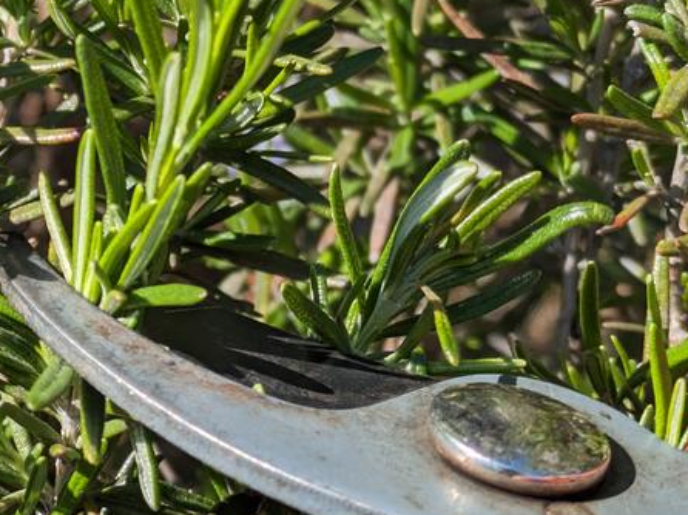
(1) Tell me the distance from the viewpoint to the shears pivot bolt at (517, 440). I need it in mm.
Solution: Its depth is about 209 mm.
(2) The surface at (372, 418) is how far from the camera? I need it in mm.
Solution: 215 mm from the camera.
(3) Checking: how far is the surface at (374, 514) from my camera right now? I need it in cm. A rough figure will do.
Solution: Roughly 20 cm from the viewpoint.
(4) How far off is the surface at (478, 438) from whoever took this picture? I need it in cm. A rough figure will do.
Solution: It's about 21 cm away.
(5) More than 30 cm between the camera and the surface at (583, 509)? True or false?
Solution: false
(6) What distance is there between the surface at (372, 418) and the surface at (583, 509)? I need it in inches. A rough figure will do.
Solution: Roughly 1 in in a straight line.
